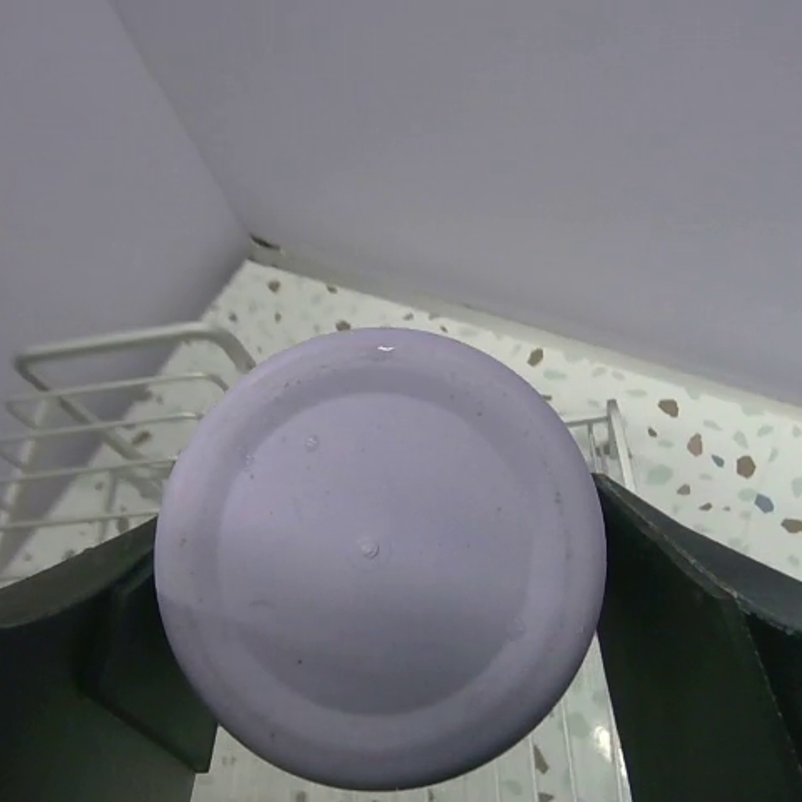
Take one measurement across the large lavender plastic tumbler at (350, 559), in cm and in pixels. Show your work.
Physical size ≈ 6.4 cm
Opposite edges: (156, 559), (604, 559)
Size in the image = 604 − 156 = 448 px
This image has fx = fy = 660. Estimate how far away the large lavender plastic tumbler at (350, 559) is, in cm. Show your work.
Distance = focal length × physical size ÷ size in the image = 660 × 6.4 ÷ 448 = 9.4 cm
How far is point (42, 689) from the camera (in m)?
0.07
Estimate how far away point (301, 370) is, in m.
0.10
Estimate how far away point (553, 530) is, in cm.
9.3
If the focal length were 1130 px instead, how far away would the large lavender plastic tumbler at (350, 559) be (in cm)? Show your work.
Distance = focal length × physical size ÷ size in the image = 1130 × 6.4 ÷ 448 = 16.1 cm
